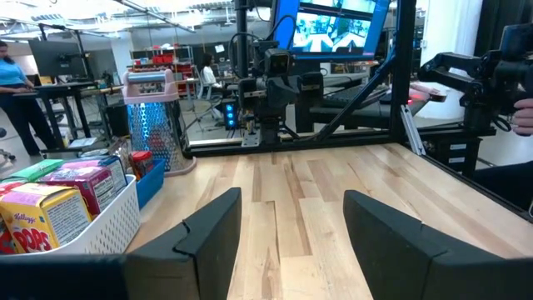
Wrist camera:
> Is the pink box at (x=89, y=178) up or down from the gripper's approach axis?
down
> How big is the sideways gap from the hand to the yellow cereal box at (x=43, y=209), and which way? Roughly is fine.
9 inches to the left
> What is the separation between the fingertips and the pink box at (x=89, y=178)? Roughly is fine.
12 inches
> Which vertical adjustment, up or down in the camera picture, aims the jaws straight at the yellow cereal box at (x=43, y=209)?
down
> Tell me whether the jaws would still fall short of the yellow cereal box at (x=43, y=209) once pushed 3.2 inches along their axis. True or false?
true
